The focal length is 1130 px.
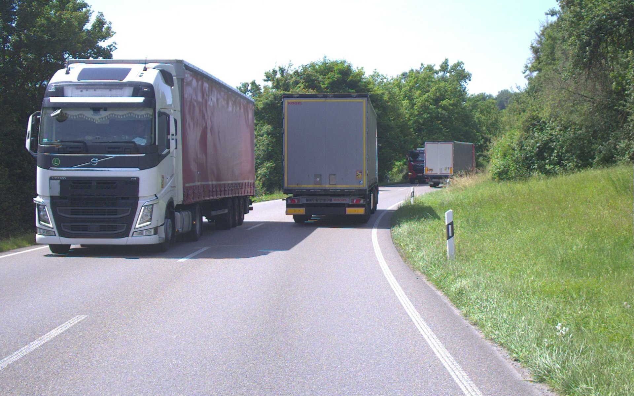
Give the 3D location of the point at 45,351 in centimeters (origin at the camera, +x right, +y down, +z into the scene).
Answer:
(-238, 138, 999)

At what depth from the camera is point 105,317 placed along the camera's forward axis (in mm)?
12288

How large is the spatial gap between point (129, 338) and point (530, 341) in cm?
377

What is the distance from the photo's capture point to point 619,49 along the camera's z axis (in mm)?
44553

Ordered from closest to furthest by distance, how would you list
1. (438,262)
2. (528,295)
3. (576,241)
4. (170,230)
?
(528,295), (438,262), (576,241), (170,230)

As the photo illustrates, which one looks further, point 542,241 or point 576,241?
point 542,241

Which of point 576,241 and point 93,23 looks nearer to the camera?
point 576,241

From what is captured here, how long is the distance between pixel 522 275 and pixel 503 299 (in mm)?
4144

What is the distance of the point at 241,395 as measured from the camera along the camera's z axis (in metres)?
8.06

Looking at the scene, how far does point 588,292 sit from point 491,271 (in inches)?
128

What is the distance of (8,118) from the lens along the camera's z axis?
30547mm

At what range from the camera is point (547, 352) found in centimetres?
908

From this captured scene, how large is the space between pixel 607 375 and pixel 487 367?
5.50 feet

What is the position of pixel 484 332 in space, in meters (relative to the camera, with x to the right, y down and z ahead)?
(1.70, 1.38, 11.35)

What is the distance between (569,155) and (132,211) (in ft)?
116

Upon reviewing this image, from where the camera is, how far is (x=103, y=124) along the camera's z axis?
23.9m

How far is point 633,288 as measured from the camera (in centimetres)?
1413

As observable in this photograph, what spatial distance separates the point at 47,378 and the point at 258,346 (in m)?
2.31

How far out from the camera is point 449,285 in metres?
15.4

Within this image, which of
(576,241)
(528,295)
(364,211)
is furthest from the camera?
(364,211)

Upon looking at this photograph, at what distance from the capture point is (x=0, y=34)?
1217 inches

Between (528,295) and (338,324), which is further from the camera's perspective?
(528,295)

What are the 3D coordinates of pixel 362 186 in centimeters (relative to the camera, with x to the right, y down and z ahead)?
(140, -21, 3300)
